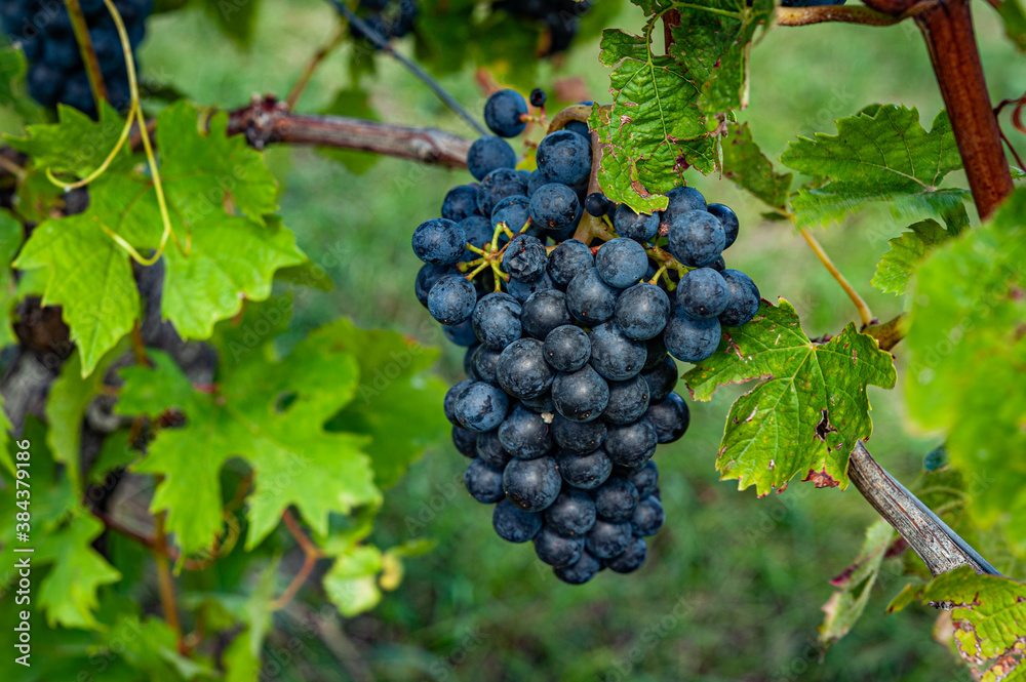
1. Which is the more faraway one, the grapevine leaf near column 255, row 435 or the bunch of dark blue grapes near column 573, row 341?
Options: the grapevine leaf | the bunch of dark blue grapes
the grapevine leaf
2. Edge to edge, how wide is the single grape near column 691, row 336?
0.015 metres
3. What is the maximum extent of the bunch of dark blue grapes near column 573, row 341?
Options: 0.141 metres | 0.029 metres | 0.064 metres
0.141 metres
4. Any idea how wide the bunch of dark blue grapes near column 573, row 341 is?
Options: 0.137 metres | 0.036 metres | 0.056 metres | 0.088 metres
0.088 metres
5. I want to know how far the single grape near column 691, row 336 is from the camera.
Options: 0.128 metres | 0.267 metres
0.267 metres
